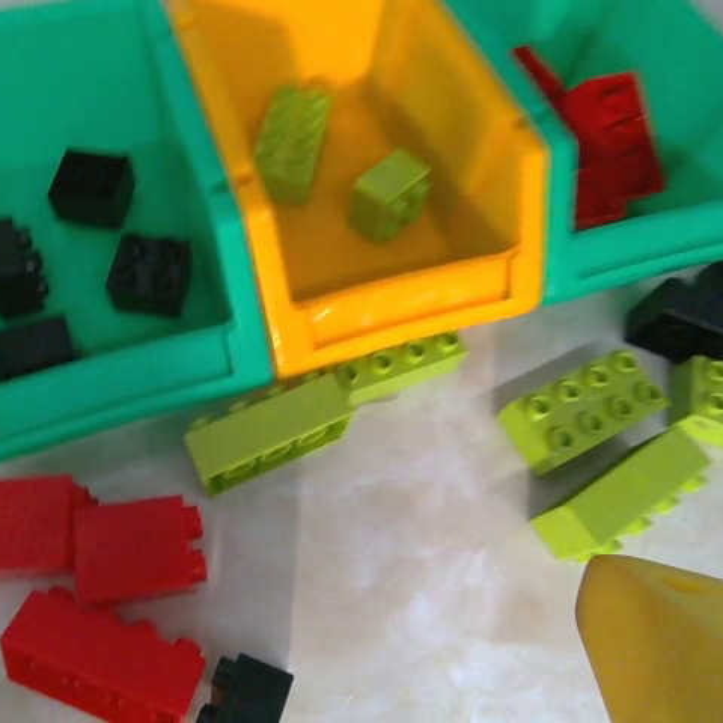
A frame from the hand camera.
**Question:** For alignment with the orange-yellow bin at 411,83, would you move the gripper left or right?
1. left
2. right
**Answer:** 2

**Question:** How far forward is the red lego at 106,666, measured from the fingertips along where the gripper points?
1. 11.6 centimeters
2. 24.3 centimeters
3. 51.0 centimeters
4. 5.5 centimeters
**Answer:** 4

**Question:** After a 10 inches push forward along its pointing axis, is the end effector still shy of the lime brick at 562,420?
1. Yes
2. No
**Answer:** 2

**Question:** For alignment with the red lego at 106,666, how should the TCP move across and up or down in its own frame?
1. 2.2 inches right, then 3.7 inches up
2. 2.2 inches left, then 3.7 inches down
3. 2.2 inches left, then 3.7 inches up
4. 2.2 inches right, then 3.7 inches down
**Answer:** 2

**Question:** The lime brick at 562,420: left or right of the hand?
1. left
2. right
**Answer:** 2

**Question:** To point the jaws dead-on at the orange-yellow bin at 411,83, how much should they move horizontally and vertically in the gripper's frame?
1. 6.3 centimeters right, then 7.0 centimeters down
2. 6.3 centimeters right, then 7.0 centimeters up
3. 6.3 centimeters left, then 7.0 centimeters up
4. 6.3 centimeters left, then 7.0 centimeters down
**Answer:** 2

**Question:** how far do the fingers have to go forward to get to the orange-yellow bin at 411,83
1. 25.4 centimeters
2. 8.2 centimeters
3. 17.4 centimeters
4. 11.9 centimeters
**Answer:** 1

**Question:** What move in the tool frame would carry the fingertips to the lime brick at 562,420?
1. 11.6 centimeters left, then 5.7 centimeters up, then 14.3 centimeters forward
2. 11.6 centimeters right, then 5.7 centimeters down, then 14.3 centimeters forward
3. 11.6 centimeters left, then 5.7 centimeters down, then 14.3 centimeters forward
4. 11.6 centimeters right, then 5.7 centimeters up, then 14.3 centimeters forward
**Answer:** 2

